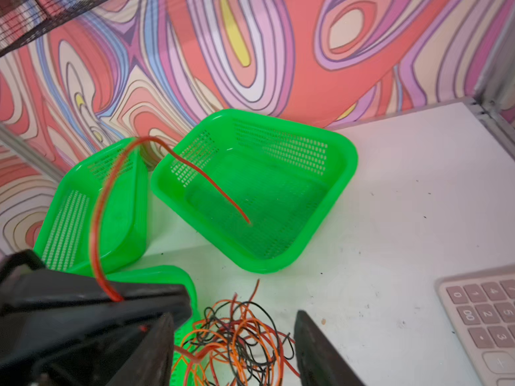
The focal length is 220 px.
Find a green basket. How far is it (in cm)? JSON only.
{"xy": [283, 166], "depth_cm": 49.8}
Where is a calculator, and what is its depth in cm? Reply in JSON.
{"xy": [493, 325], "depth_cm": 25.1}
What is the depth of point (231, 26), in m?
0.429
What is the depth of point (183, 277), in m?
0.329
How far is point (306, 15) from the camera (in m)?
0.402
